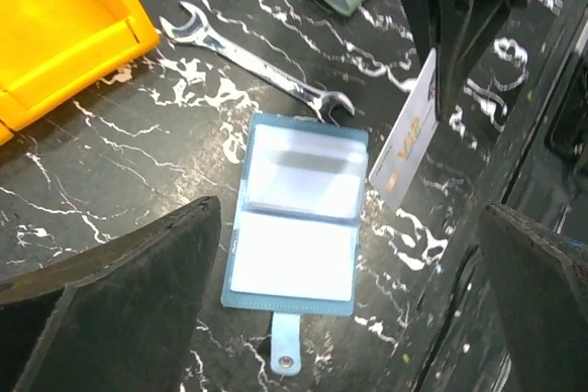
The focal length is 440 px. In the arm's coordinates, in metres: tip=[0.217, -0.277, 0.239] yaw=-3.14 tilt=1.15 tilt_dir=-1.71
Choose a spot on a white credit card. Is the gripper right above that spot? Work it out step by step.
White credit card: at (399, 143)
Going straight down, the gripper lands at: (271, 239)
Error right in the image ≈ 0.060 m
Error up in the image ≈ 0.052 m
Image right, in the arm's axes = (cos(yaw), sin(yaw)) = (cos(-3.14), sin(-3.14)) = (-1.000, -0.002)
Image up, in the arm's axes = (-sin(yaw), cos(yaw)) = (0.002, -1.000)
Move = error right · image right + error up · image up = 0.060 · (-1.000, -0.002) + 0.052 · (0.002, -1.000) = (-0.060, -0.052) m
New position = tip + move = (0.217, -0.277) + (-0.060, -0.052) = (0.157, -0.329) m
Length of the move = √((-0.060)² + (-0.052)²) = 0.079 m
Lined up (within 0.02 m)? 0.079 ≥ 0.02, so no
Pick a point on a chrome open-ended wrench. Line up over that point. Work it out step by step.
Chrome open-ended wrench: at (194, 33)
Going straight down, the gripper lands at: (271, 239)
Error right in the image ≈ -0.074 m
Error up in the image ≈ 0.172 m
Image right, in the arm's axes = (cos(yaw), sin(yaw)) = (cos(-3.14), sin(-3.14)) = (-1.000, -0.002)
Image up, in the arm's axes = (-sin(yaw), cos(yaw)) = (0.002, -1.000)
Move = error right · image right + error up · image up = -0.074 · (-1.000, -0.002) + 0.172 · (0.002, -1.000) = (0.074, -0.172) m
New position = tip + move = (0.217, -0.277) + (0.074, -0.172) = (0.291, -0.449) m
Length of the move = √(0.074² + (-0.172)²) = 0.187 m
Lined up before the move (within 0.02 m)? 0.187 ≥ 0.02, so no
